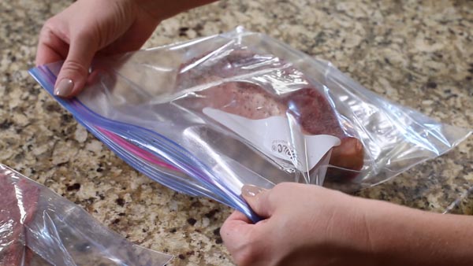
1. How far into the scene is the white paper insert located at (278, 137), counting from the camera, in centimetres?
62.6
